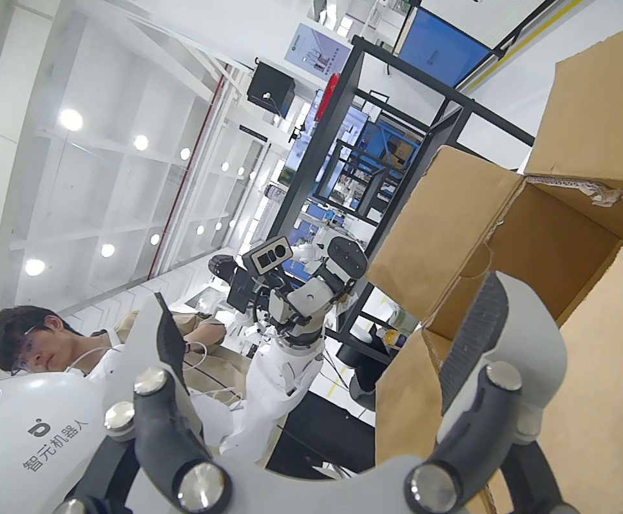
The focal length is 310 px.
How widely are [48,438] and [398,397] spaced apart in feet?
1.28

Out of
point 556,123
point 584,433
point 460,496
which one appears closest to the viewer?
point 460,496

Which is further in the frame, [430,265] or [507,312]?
[430,265]

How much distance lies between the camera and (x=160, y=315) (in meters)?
0.10

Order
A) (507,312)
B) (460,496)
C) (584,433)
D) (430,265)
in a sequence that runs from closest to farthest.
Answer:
(460,496) < (507,312) < (584,433) < (430,265)

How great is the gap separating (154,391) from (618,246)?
1.659 feet

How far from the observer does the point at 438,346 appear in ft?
1.28

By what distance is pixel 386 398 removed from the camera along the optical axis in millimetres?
408

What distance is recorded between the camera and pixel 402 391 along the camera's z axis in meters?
0.38

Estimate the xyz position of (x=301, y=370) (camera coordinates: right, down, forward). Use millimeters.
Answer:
(-17, 182, 496)

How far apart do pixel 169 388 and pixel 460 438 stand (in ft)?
0.22

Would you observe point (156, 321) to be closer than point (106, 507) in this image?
No

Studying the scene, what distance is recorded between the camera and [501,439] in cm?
5.9

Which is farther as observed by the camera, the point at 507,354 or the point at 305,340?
the point at 305,340

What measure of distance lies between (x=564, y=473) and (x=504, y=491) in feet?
0.16

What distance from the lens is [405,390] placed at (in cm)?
37.8

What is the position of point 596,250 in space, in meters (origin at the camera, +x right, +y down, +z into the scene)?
(0.364, -0.006, 0.363)

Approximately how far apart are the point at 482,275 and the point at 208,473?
415 millimetres

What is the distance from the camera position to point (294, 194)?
35.85 inches

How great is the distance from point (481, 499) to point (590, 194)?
262 mm

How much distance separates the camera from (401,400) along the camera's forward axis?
0.37m

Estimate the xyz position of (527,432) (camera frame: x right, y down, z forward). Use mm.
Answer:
(51, 42, 69)

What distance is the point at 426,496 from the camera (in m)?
0.05
